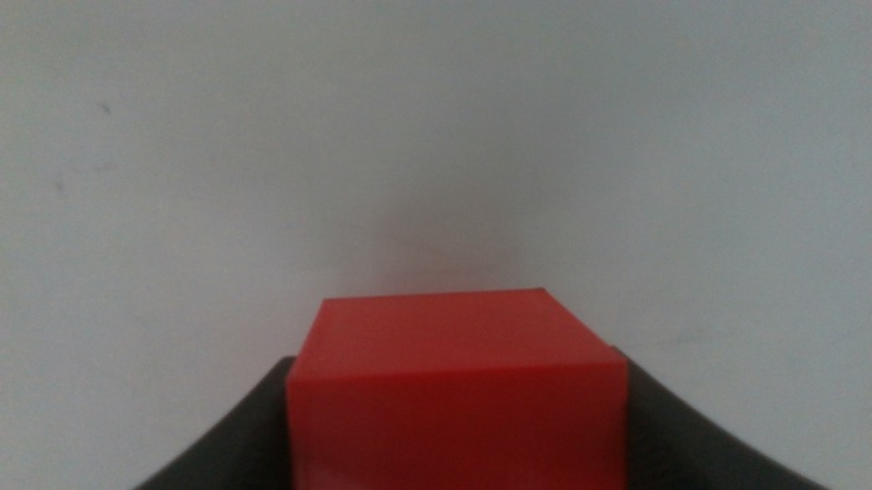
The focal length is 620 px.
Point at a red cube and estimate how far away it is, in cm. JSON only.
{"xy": [458, 387], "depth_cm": 9.2}
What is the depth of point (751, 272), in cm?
18.0
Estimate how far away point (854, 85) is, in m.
0.181
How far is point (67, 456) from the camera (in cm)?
14.5
